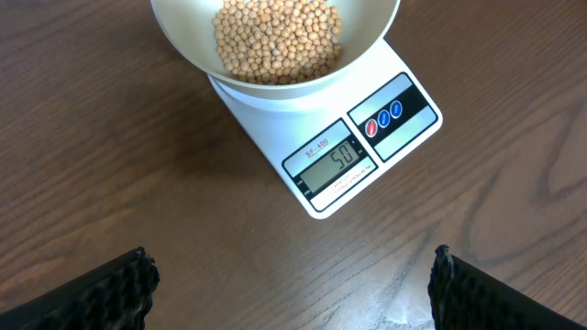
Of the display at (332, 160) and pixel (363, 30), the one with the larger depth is the display at (332, 160).
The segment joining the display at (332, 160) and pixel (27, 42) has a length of 32.0 centimeters.
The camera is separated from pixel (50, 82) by 28.3 centimeters.
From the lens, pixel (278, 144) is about 25.6 centimeters away.
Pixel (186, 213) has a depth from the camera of 26.5 centimeters.
